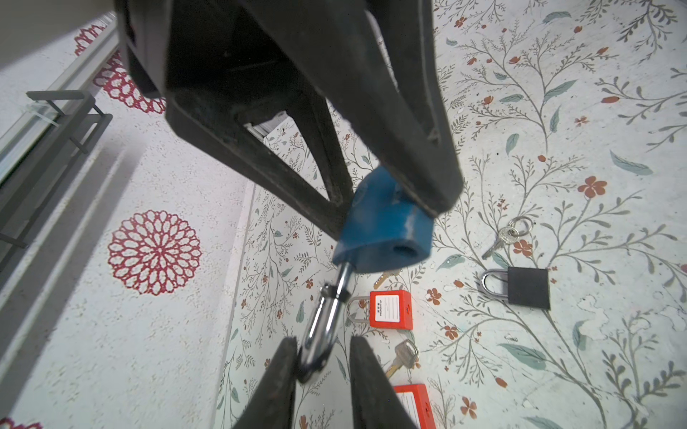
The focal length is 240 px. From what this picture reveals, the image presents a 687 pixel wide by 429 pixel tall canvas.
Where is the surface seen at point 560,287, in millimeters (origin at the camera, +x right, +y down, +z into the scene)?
(202, 60, 204)

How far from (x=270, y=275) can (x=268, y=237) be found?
0.306ft

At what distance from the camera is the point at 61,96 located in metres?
0.395

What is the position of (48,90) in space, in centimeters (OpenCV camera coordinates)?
(-49.7, -20.7, 43.5)

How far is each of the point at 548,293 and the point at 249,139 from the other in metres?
0.259

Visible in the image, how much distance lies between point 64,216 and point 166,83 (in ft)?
1.730

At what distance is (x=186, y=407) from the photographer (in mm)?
457

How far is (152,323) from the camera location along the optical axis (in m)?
0.462

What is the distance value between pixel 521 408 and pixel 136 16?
316mm

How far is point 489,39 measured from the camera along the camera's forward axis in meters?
0.345

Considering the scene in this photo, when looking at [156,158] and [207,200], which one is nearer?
[156,158]

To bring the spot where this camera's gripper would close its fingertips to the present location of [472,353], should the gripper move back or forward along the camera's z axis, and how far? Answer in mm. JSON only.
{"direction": "forward", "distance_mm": 133}

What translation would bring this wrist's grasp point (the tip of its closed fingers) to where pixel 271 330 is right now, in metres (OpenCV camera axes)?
(-0.090, 0.146, 0.332)

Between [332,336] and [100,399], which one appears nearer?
[332,336]

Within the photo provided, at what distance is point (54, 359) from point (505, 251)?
0.618 meters

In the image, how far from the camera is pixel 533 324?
0.207 meters

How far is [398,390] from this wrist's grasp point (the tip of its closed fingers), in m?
0.202

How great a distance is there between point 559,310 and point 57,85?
0.785 m

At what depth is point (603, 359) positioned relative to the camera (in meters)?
0.176

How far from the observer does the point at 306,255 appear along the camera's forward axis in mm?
438

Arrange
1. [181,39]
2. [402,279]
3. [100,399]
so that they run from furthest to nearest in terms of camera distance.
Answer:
[100,399], [402,279], [181,39]

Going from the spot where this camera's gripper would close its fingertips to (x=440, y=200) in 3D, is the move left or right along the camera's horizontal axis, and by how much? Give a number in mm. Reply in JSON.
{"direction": "right", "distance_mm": 31}

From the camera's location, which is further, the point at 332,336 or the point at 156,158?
the point at 156,158

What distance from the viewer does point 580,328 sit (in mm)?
189

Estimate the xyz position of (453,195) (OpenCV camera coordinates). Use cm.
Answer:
(3.4, -0.4, 6.2)

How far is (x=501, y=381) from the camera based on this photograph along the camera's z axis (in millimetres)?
207

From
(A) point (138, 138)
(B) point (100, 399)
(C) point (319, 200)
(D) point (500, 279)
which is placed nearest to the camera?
(C) point (319, 200)
